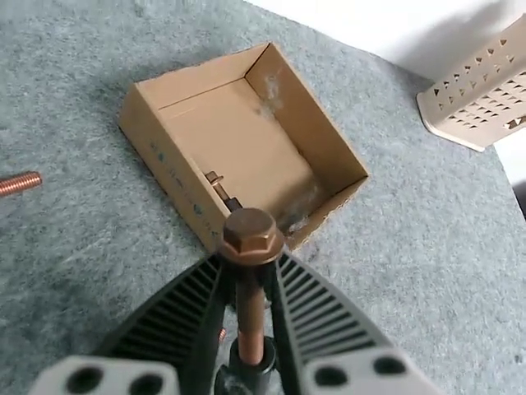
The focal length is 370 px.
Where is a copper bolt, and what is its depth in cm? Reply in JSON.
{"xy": [28, 180], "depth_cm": 23.2}
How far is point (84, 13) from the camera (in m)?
0.313
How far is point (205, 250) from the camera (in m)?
0.283
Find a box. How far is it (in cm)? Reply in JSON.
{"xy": [236, 115], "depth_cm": 35.4}
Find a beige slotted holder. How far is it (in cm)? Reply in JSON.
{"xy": [473, 107], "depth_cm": 49.3}
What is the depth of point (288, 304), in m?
0.097
